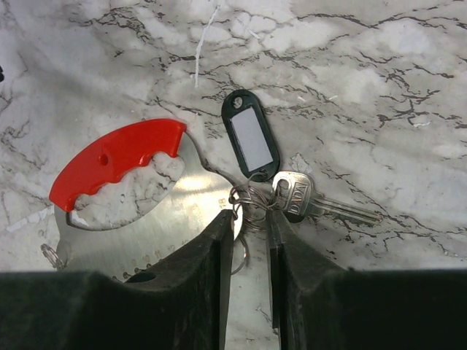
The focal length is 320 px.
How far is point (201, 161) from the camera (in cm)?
17.3
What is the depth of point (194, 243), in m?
0.100
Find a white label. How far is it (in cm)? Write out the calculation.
Location: (246, 127)
Edges: (240, 112), (261, 166)
Span in the image = √((261 - 240)² + (166 - 112)²) = 58 px
Actual span ≈ 3.0 cm
Distance from the camera = focal length · actual span / span in the image = 320 · 3.0 / 58 = 16.6 cm
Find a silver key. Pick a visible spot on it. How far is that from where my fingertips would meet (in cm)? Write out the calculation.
Where the fingertips would meet: at (250, 216), depth ≈ 14.9 cm
Silver key: at (302, 202), depth ≈ 15.4 cm
Forward = object depth - fingertip depth = 15.4 - 14.9 = 0.5 cm
Right of the fingertips ≈ 2.5 cm
Down from the fingertips ≈ -0.6 cm
Straight-line distance = √(forward² + right² + down²) = √(0.5² + 2.5² + (-0.6)²) = 2.6 cm
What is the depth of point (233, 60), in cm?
16.3
